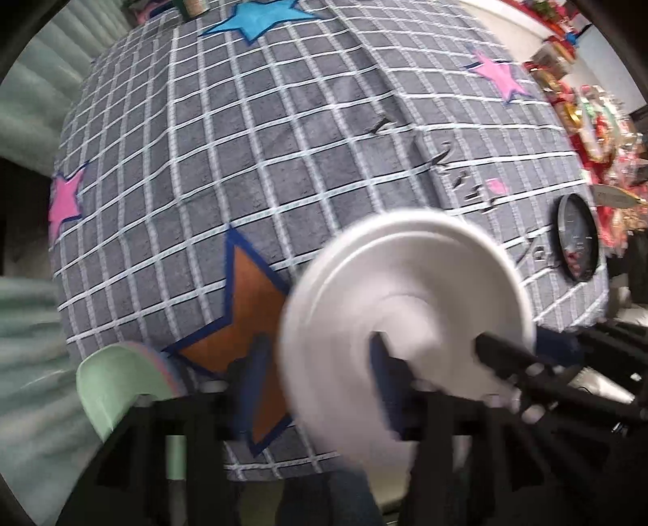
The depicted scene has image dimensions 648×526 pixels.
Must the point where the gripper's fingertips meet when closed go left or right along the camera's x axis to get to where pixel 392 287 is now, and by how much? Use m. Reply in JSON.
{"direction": "right", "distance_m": 0.052}

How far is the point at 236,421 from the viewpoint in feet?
0.219

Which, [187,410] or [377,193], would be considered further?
[377,193]

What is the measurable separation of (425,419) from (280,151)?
203 millimetres

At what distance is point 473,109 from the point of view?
18.9 centimetres

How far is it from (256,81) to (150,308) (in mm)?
241

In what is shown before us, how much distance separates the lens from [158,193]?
0.187 m

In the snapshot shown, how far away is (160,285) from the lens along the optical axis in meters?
0.185

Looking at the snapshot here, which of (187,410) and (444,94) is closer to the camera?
(187,410)

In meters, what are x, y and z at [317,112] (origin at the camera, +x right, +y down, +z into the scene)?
(-0.002, -0.144, 0.188)

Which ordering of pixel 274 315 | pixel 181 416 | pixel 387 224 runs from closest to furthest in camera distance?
1. pixel 181 416
2. pixel 387 224
3. pixel 274 315

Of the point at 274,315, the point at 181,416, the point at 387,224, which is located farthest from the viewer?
the point at 274,315

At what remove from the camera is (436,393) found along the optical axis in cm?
7.2

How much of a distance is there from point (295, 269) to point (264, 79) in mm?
195

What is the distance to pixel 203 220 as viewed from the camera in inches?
7.31

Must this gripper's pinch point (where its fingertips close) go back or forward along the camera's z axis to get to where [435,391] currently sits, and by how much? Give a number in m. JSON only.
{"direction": "back", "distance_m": 0.058}

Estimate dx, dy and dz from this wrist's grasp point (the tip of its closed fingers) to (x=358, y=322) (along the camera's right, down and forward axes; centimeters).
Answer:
(2.7, -0.1, 4.0)

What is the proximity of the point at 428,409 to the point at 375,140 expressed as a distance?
0.199 metres

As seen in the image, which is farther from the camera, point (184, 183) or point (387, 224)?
point (184, 183)

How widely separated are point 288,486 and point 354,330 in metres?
0.172

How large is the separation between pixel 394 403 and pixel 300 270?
0.413 ft

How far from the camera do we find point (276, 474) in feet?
0.575

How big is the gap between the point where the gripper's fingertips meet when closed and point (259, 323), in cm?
7.1

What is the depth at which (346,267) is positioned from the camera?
0.141m

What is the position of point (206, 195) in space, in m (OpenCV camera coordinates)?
(-0.094, -0.066, 0.186)

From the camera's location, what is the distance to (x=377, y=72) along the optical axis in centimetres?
18.9

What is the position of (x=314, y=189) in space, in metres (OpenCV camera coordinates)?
(-0.004, -0.066, 0.187)
